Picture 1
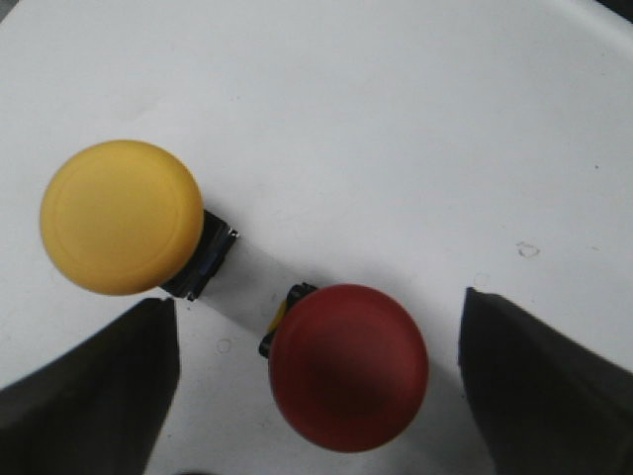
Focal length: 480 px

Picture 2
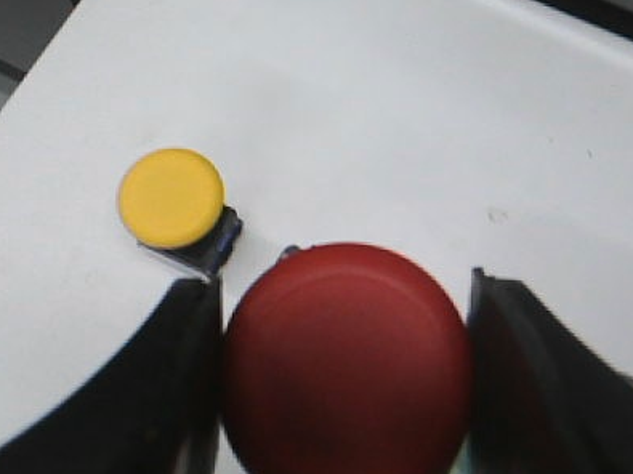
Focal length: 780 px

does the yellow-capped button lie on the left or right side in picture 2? Left.
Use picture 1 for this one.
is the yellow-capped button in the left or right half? Left.
